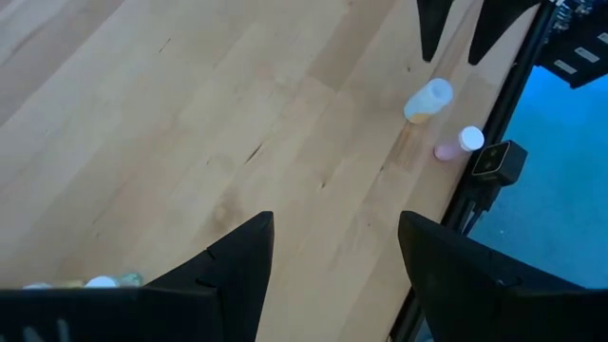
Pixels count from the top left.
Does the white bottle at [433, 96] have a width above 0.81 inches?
yes
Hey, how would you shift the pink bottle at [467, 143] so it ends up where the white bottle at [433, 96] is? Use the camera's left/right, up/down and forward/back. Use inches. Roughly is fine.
left: 1 inch, up: 2 inches and forward: 0 inches
